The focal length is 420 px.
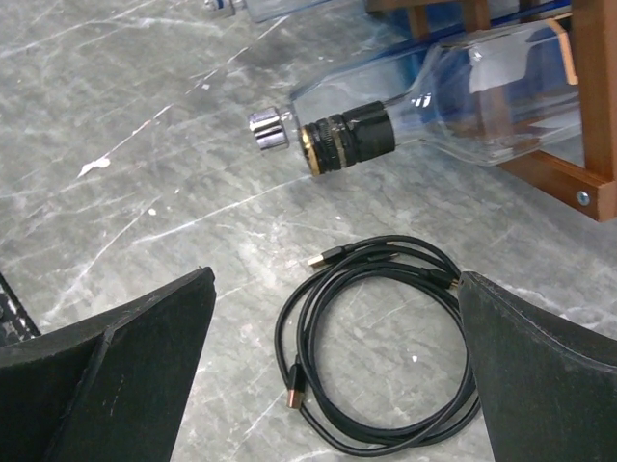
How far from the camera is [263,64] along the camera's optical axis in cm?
44.1

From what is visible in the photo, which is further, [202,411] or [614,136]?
[202,411]

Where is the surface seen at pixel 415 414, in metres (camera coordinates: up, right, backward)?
(-0.138, 0.081, -0.308)

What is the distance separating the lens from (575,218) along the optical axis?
33.9 cm

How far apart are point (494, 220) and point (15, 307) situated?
16.64 inches

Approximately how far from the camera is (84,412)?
0.08 meters

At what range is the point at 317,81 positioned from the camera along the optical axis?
0.30m

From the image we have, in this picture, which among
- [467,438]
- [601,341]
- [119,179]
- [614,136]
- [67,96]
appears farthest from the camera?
[67,96]

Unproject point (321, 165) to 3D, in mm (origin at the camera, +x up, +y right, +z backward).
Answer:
(35, 7, -220)

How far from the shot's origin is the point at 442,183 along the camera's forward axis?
0.37 metres

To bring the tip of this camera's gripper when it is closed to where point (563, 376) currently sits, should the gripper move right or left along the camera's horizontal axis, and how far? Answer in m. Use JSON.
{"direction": "right", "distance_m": 0.036}

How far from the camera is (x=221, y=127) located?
16.56 inches

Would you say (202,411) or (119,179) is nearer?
(202,411)

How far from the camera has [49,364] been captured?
2.95 inches

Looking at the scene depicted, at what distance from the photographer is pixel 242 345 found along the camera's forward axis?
13.62 inches

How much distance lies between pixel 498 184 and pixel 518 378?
0.30 metres

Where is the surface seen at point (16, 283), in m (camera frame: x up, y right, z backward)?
(-0.047, -0.257, -0.395)

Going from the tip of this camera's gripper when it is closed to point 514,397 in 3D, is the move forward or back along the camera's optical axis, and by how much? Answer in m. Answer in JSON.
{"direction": "back", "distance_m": 0.056}

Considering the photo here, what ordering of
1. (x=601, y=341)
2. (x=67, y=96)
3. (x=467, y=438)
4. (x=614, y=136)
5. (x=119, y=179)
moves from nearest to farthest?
(x=601, y=341) → (x=614, y=136) → (x=467, y=438) → (x=119, y=179) → (x=67, y=96)

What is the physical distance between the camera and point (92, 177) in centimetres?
42.2

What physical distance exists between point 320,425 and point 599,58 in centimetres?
28.7

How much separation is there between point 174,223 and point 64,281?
0.11 metres

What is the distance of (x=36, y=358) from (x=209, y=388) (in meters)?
0.28

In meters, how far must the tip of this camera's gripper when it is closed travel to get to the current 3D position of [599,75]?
0.14

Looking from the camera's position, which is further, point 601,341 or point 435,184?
point 435,184

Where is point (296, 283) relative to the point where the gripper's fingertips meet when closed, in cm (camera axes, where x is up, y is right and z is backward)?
(-2.6, -1.9, -20.7)

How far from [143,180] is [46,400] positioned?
36.5 cm
